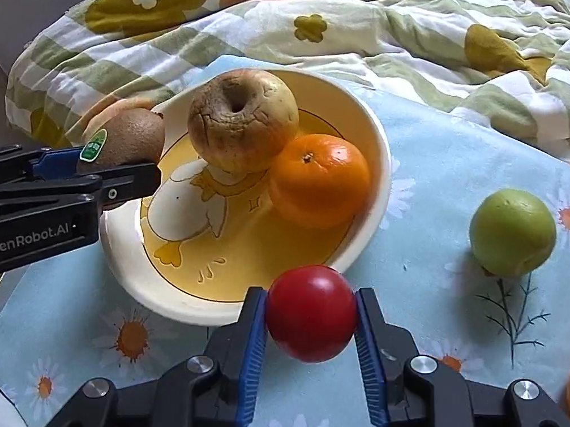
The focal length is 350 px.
Which is longer in reality, the green fruit at pixel (511, 232) or the small red fruit at pixel (311, 313)?
=> the green fruit
What vertical direction in the picture is the small red fruit at pixel (311, 313) from the green fruit at pixel (511, 232), up or down?
=> down
Quick one: is the green fruit at pixel (511, 232) closer to the lens than the small red fruit at pixel (311, 313), or farther?
=> farther
Which way across the photo must the small red fruit at pixel (311, 313) be dragged so that it reaches the green fruit at pixel (511, 232)? Answer right or left.
=> right
